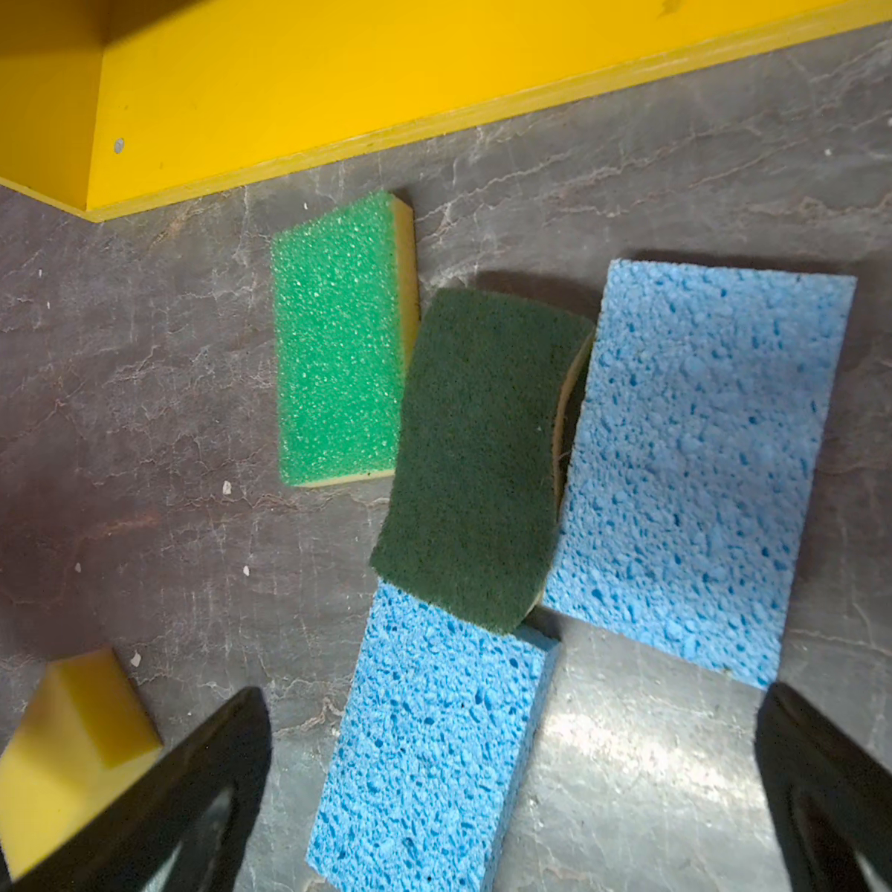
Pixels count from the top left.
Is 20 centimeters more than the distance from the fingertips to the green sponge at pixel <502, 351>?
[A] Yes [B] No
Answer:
[A]
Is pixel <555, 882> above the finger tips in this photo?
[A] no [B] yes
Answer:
[A]
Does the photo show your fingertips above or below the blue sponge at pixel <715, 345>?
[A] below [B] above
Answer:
[A]
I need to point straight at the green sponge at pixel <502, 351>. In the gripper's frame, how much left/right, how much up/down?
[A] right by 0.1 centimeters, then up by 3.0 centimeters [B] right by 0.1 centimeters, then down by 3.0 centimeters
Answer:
[A]
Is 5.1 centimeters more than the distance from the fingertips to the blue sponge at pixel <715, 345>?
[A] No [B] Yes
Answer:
[A]
